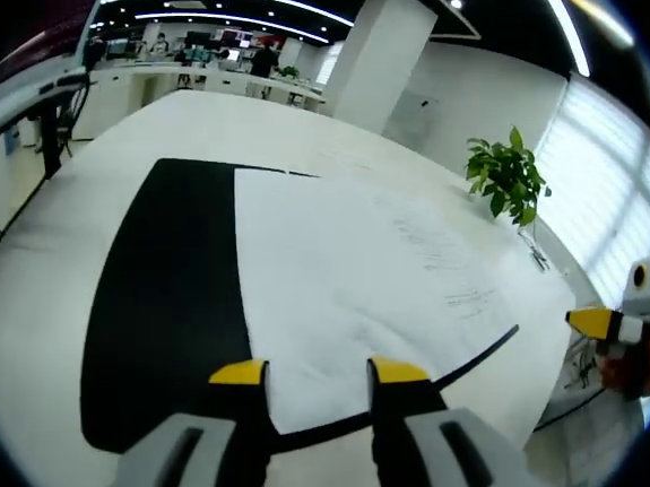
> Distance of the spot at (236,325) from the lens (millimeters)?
137 millimetres
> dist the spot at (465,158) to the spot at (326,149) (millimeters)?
2662 millimetres
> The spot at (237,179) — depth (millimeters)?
268 millimetres
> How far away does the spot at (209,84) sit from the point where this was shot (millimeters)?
1589 millimetres
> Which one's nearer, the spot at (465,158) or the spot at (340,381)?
the spot at (340,381)
